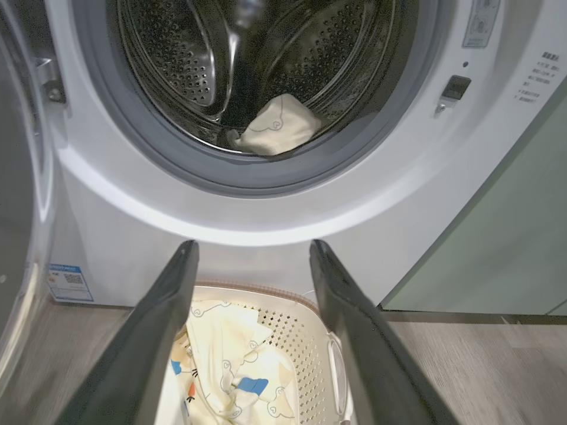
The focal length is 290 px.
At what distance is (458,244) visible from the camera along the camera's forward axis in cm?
44.9

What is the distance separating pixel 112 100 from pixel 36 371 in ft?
1.525

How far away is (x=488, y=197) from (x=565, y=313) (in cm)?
53.9

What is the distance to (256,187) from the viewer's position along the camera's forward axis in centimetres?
36.7

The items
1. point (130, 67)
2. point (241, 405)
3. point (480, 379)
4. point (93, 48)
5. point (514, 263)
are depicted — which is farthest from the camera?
point (480, 379)

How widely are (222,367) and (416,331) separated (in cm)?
44.3

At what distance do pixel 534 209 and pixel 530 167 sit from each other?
0.290ft

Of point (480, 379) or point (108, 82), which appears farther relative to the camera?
point (480, 379)

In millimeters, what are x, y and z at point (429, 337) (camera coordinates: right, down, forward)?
(314, 271, 650)

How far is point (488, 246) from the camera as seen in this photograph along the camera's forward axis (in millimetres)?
461

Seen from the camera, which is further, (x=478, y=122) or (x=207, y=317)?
(x=207, y=317)

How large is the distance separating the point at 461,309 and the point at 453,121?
0.439 meters

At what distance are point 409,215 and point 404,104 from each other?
151 millimetres

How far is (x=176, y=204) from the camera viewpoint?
1.213 feet

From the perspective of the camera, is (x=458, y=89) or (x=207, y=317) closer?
(x=458, y=89)

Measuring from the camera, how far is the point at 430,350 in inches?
24.74

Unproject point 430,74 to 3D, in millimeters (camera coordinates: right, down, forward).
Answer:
(143, -134, 287)

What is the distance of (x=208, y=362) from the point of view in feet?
1.318

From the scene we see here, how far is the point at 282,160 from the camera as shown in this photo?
38.1cm

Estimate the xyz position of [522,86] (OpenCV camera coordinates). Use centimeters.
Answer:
(22.8, -12.1, 28.4)

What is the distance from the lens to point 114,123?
287 mm

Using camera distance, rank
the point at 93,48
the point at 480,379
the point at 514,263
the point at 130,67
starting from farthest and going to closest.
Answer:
the point at 480,379, the point at 514,263, the point at 130,67, the point at 93,48

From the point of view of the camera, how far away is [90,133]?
290 mm
